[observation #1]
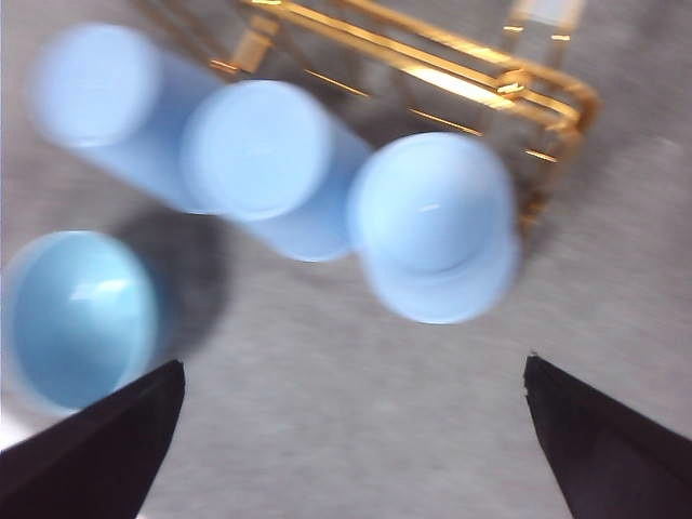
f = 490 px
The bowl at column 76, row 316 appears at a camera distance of 37.7 cm.
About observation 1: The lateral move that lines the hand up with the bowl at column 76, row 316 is 21.4 cm to the left.
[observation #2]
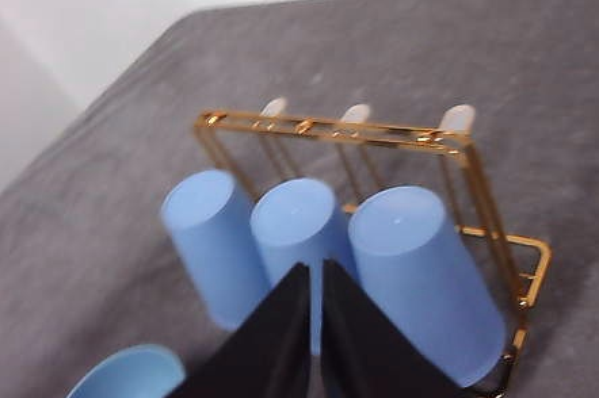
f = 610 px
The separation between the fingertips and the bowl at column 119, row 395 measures 44.2 cm.
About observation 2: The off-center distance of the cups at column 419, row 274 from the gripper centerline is 5.7 cm to the right.
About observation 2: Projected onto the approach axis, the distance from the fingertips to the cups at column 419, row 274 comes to 17.8 cm.
